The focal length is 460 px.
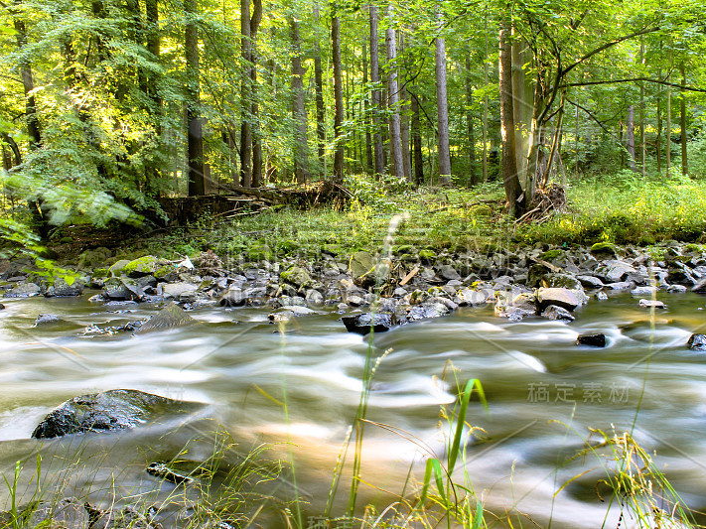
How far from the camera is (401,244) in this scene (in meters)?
9.71

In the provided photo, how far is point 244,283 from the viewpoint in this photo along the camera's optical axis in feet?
30.5

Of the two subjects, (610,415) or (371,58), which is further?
(371,58)

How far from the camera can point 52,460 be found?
2.52 m

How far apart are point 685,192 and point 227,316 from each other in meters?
11.4

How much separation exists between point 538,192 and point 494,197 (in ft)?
10.0

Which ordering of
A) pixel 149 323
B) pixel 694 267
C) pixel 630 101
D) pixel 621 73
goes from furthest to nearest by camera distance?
1. pixel 630 101
2. pixel 621 73
3. pixel 694 267
4. pixel 149 323

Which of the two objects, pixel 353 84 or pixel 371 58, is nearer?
pixel 371 58

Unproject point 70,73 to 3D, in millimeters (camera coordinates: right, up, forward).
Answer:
(-6991, 4727, 11554)

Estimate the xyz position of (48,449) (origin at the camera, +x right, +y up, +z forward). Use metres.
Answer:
(-1.80, -1.09, 2.75)

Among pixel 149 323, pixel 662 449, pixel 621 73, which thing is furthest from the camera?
pixel 621 73

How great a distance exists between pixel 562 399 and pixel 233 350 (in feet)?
11.9

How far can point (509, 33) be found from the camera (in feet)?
30.0

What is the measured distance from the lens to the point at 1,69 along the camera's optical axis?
11535 millimetres

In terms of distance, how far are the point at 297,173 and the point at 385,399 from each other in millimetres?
20282

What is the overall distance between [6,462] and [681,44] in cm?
1032

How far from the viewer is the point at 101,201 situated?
2361 millimetres

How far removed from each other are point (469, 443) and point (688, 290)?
6.38 m

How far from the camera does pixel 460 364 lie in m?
4.87

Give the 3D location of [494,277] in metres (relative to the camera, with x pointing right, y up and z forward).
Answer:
(2.60, -0.24, 8.43)

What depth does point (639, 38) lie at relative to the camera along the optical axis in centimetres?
1022

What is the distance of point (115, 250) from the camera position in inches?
508
